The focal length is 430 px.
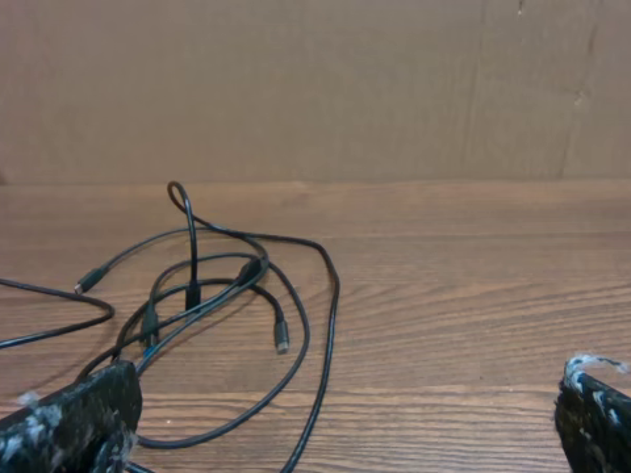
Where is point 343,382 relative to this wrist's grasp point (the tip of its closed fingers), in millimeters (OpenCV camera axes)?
(13, 71, 210)

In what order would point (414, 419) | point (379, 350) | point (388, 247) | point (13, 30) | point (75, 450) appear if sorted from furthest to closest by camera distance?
1. point (13, 30)
2. point (388, 247)
3. point (379, 350)
4. point (414, 419)
5. point (75, 450)

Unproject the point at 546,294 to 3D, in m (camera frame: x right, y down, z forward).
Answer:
(0.211, 0.054, 0.372)

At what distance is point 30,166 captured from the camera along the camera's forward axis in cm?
64.7

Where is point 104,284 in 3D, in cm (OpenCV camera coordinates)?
(-20.1, 4.6, 42.8)

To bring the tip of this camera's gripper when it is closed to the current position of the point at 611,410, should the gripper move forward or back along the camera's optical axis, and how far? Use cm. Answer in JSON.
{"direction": "back", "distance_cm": 2.3}

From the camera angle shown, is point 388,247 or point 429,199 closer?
point 388,247

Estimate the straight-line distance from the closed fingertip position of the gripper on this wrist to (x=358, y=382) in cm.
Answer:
22.1

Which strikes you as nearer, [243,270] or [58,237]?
[243,270]

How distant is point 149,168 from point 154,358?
0.367m

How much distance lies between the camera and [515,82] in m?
0.529

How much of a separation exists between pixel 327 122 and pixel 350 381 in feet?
1.221

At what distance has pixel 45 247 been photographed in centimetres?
50.0

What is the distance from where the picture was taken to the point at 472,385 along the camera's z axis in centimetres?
29.3

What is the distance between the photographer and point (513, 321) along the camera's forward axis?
1.130ft

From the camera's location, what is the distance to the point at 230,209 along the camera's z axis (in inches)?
21.97

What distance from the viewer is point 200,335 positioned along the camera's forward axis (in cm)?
35.8

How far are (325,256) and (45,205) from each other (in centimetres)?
40.4

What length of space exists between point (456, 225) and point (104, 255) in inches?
15.44

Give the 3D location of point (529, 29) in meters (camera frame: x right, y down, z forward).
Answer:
(0.261, -0.254, 0.497)

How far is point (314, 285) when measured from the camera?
406mm

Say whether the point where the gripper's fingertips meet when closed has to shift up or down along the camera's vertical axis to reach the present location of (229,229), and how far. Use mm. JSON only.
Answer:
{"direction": "up", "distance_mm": 42}

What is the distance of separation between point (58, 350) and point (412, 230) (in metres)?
0.353

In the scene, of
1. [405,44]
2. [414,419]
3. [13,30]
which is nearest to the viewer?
[414,419]

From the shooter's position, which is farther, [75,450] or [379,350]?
[379,350]

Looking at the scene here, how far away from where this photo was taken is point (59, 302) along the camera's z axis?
1.339 feet

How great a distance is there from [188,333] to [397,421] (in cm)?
18.5
